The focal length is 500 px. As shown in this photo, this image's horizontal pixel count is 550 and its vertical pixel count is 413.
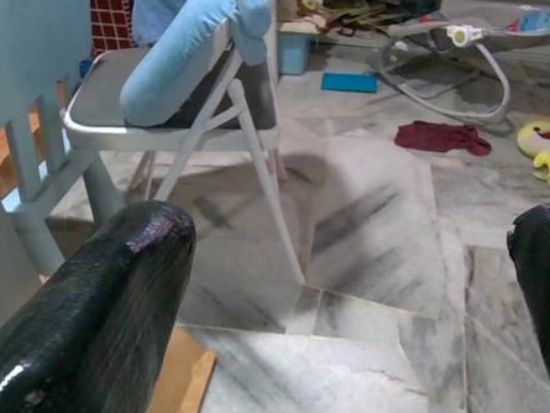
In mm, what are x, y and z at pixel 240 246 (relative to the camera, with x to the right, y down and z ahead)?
(-81, 96, 1221)

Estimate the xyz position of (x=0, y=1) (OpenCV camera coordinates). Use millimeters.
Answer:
(-393, -295, 741)

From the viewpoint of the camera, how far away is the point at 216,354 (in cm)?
99.0

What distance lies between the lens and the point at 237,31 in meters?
0.734

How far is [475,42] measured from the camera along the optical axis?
1.558 metres

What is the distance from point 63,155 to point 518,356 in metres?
0.978

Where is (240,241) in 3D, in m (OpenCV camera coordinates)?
(-0.082, 0.085, 1.232)

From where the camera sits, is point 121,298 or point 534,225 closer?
point 121,298

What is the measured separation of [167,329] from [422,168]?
1456 mm

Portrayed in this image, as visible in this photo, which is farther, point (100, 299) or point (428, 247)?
point (428, 247)

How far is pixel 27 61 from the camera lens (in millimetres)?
825

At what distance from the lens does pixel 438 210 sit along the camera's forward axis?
1.317 meters

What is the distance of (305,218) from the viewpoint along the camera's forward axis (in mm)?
1299

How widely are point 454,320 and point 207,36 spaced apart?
75.2 cm

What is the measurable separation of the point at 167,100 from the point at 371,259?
0.635 meters

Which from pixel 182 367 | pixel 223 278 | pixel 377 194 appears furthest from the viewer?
pixel 377 194

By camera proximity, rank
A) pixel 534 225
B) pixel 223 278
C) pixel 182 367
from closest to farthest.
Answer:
pixel 534 225 < pixel 182 367 < pixel 223 278

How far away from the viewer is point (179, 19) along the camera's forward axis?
0.746 metres

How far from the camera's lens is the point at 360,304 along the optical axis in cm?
107.8

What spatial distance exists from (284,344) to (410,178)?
0.671 meters

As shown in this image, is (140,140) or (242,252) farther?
(242,252)

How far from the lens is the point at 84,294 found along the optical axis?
6.8 centimetres

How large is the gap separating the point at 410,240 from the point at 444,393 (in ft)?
1.353
